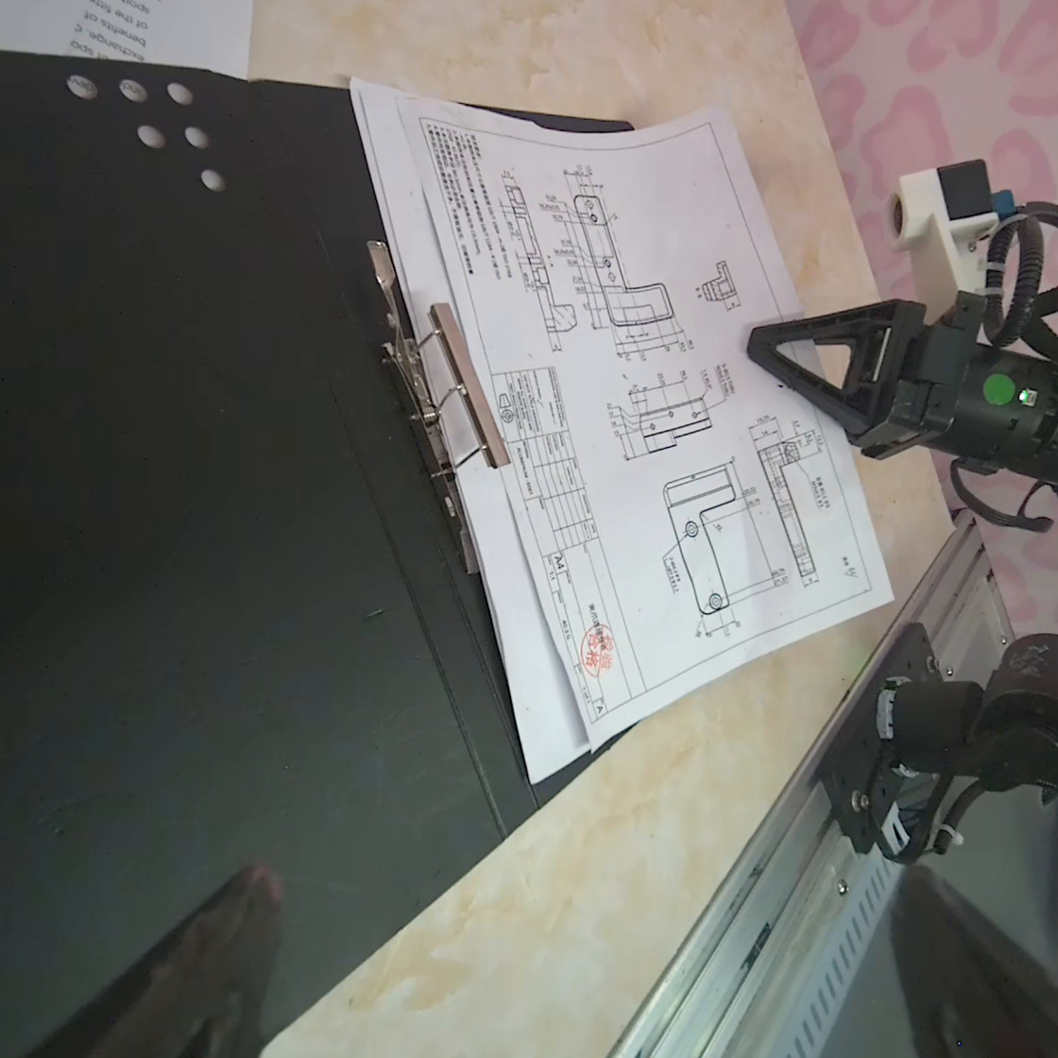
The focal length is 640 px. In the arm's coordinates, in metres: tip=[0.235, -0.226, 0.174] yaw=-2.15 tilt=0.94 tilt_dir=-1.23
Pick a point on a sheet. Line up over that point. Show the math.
Sheet: pixel (693, 526)
Spot straight below the gripper: (270, 794)
Error right in the picture: about 0.220 m
Error up in the picture: about 0.122 m
Picture right, in the arm's axes = (cos(yaw), sin(yaw)) = (cos(-2.15), sin(-2.15)) = (-0.547, -0.837)
Picture up, in the arm's axes = (-sin(yaw), cos(yaw)) = (0.837, -0.547)
Move = error right * picture right + error up * picture up = 0.220 * (-0.547, -0.837) + 0.122 * (0.837, -0.547) = (-0.018, -0.251) m
New position = tip + move = (0.235, -0.226) + (-0.018, -0.251) = (0.217, -0.477) m
Length of the move = sqrt((-0.018)^2 + (-0.251)^2) = 0.252 m
Lined up to begin with (within 0.02 m)? 0.252 >= 0.02, so no
